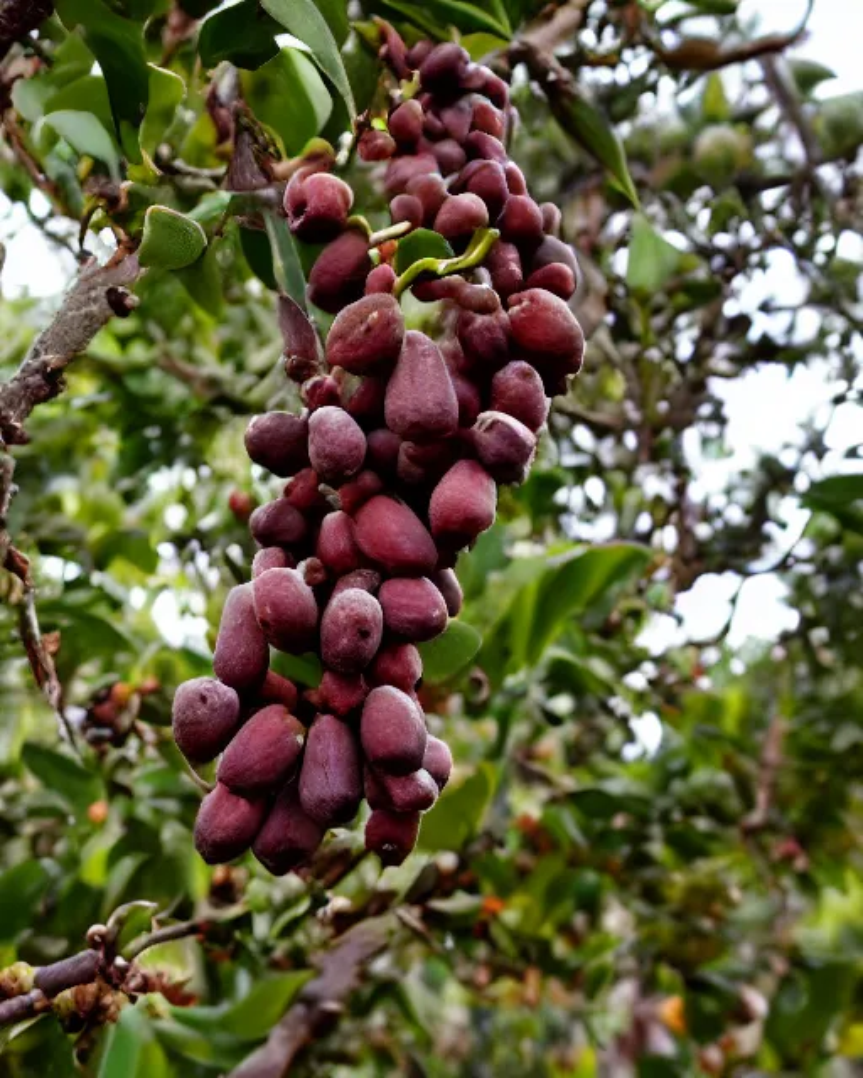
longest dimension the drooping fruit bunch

190 millimeters

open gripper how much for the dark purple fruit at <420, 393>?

15 millimeters

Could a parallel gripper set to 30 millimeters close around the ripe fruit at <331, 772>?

Yes

